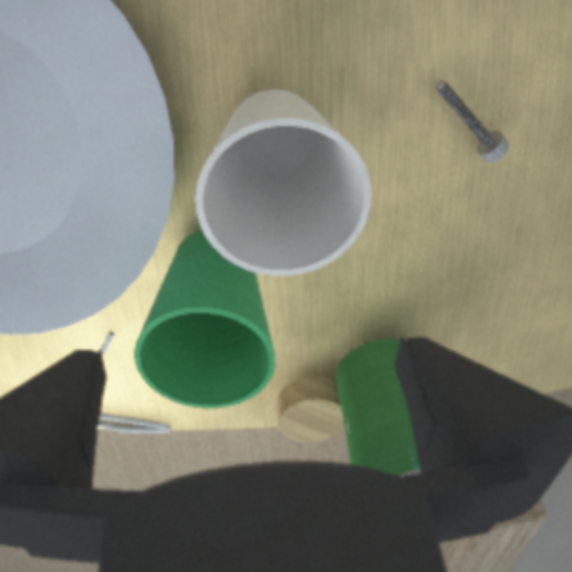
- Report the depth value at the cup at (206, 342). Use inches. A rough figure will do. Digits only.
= 12
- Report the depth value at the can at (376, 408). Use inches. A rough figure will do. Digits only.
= 13
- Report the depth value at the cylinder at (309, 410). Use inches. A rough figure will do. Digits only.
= 15
